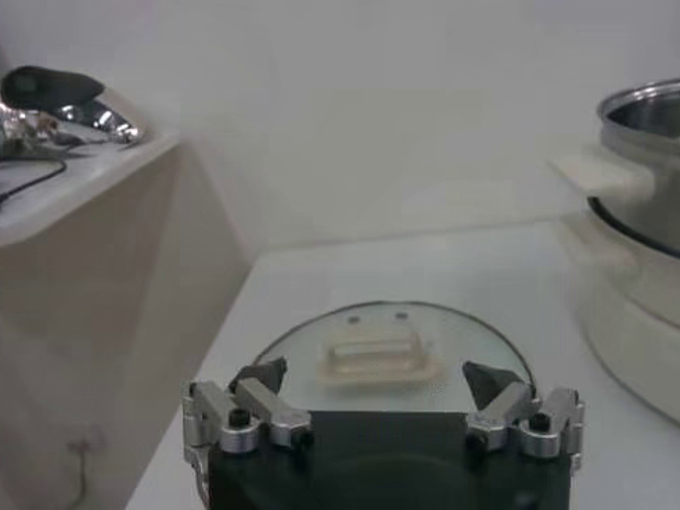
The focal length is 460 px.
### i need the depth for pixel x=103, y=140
around 601mm

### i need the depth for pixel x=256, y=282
around 650mm

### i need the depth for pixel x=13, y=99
around 596mm

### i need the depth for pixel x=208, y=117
around 652mm

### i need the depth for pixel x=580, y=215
around 379mm

